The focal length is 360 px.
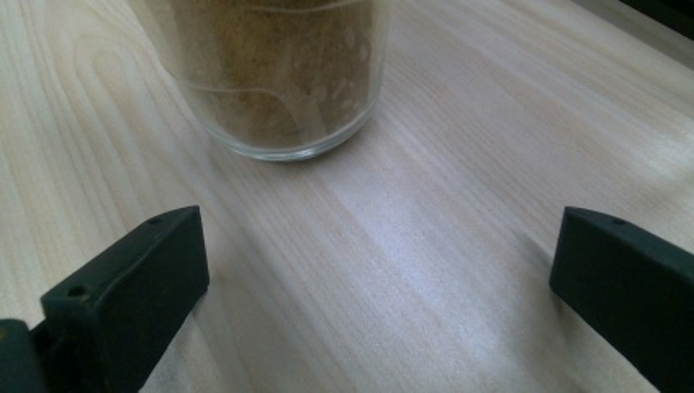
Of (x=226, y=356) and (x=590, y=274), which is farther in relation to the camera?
(x=226, y=356)

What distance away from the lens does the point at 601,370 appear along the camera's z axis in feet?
0.355

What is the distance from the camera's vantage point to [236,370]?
11.3cm

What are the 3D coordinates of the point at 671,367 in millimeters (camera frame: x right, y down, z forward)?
(59, 31, 65)

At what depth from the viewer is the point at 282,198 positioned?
14.3cm

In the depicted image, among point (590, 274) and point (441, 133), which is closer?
point (590, 274)

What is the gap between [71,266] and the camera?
131mm

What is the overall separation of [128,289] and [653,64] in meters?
0.238

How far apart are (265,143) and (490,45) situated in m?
0.129

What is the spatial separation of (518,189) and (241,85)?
11.2cm

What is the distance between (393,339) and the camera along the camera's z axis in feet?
0.384

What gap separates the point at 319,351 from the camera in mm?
116

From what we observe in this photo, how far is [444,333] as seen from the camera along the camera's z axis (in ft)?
0.387

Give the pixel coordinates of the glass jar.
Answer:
(279, 74)

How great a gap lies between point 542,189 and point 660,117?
0.240 feet

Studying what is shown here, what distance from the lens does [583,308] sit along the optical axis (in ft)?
0.278

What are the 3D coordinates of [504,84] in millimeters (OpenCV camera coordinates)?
(76, -54, 171)

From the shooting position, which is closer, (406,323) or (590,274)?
(590,274)
